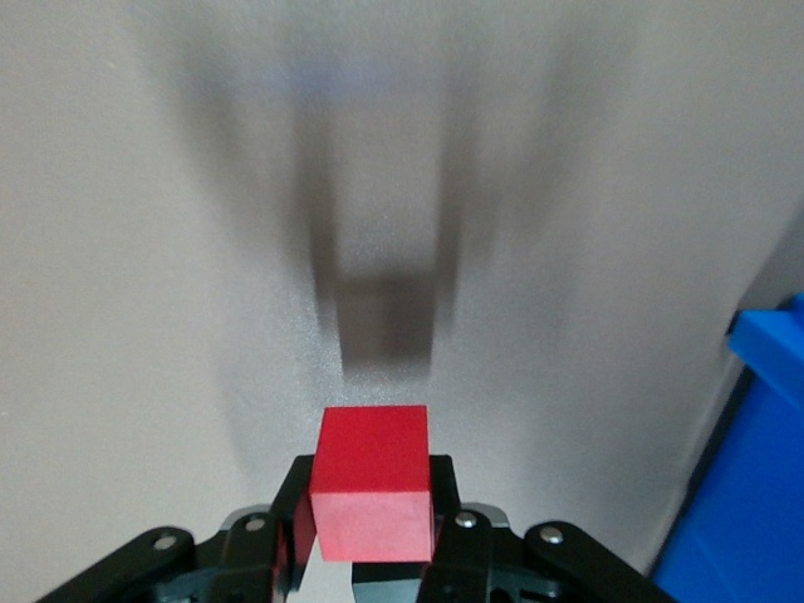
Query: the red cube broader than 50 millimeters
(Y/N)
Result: N
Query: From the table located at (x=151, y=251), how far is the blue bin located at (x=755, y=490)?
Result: 253 millimeters
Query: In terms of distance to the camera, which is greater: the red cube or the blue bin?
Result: the blue bin
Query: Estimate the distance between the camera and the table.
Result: 170 millimeters
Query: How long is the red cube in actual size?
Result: 48 millimeters
